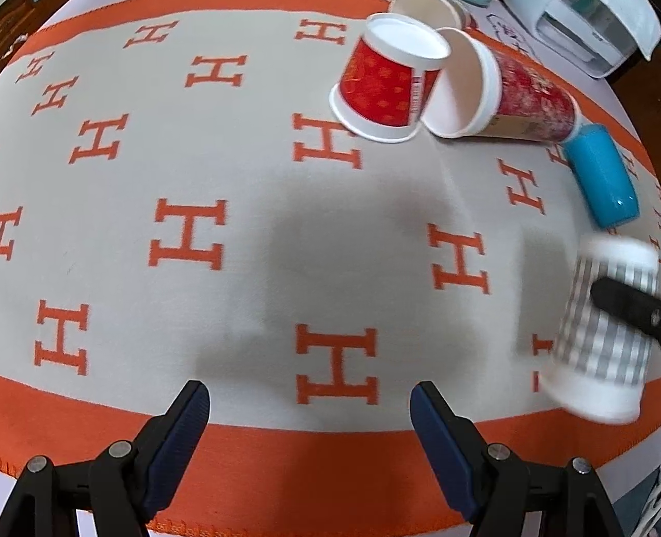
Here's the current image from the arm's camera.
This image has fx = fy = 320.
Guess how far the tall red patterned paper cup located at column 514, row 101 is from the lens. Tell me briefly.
17.2cm or so.
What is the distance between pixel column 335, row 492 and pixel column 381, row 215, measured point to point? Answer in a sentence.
I'd say 16.8cm.
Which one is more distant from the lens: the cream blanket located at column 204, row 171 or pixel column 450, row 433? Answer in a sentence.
The cream blanket located at column 204, row 171 lies farther out.
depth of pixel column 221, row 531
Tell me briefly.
About 12.7cm from the camera.
